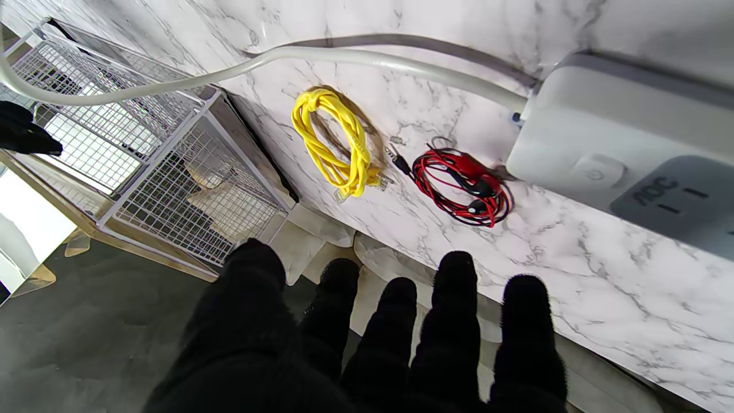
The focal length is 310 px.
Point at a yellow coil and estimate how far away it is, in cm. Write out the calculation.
Location: (350, 175)
Opposite edges: (308, 92), (363, 190)
Size in the image = sqrt((363 - 308)^2 + (190 - 92)^2) = 112 px
Real size: about 8.8 cm
Distance = focal length * real size / size in the image = 310 * 8.8 / 112 = 24.4 cm
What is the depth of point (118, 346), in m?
0.777
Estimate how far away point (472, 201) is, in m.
0.244
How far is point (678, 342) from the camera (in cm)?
25.5
